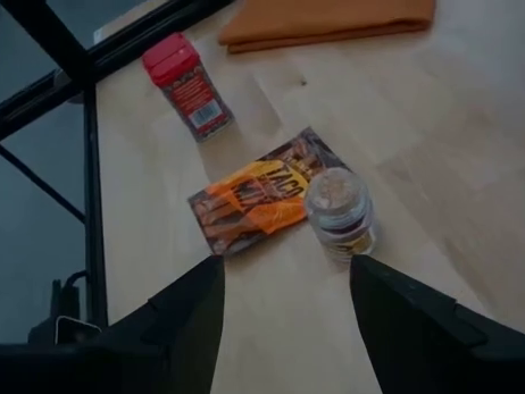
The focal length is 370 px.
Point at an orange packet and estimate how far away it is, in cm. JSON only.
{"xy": [255, 204], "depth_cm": 28.8}
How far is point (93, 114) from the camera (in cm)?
50.4
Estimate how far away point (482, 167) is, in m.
0.252
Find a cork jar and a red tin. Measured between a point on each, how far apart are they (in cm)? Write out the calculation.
Cork jar: at (336, 212), depth ≈ 21.2 cm
Red tin: at (183, 83), depth ≈ 32.9 cm
Difference across the image ≈ 15.8 cm
Depth difference = 32.9 - 21.2 = 11.7 cm
Straight-line distance = √(difference across the image² + depth difference²) = √(15.8² + 11.7²) = 19.7 cm
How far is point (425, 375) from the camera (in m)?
0.068
